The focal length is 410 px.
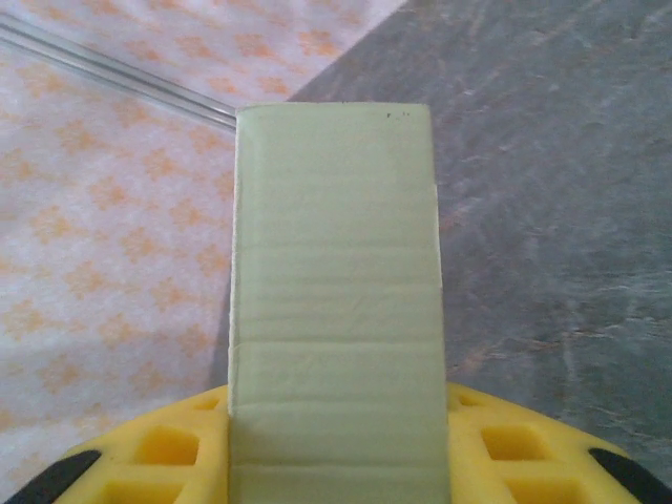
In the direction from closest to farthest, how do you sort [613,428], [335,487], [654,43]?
[335,487], [613,428], [654,43]

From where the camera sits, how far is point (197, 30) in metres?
0.538

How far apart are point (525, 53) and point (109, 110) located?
64.0 centimetres

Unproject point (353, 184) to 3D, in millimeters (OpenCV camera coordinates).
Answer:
(3, -12, 79)

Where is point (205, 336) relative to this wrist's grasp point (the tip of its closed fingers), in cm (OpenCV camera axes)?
(-24.0, 12.1, 63.5)

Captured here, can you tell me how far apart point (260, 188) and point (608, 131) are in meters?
0.215

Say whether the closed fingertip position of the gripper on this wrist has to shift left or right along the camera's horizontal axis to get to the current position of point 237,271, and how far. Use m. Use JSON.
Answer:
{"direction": "left", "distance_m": 0.020}

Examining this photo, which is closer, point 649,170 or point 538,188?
point 649,170

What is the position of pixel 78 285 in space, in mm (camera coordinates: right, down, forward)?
(-407, 57, 632)

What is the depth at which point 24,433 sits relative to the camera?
58.9 centimetres

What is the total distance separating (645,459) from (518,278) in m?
0.103

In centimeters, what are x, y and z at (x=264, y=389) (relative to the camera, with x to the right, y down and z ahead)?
(-1.4, 2.5, 7.3)

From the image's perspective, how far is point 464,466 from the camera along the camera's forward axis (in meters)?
0.062

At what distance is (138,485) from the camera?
0.193 ft

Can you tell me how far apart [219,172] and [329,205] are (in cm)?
72.3

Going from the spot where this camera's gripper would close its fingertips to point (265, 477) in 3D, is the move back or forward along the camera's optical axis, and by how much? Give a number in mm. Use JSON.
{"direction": "back", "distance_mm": 22}

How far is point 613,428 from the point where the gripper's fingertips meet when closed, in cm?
15.9

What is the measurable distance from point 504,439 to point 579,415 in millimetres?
159

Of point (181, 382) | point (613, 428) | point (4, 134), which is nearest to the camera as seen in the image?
point (613, 428)

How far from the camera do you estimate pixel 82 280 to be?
0.634m

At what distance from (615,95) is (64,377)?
0.746m

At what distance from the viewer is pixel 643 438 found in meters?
0.174

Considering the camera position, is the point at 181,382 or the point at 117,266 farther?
the point at 181,382

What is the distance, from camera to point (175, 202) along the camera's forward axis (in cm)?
71.3

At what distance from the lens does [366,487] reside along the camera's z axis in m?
0.071

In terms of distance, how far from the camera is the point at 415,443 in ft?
0.236

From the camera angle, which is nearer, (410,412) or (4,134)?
(410,412)
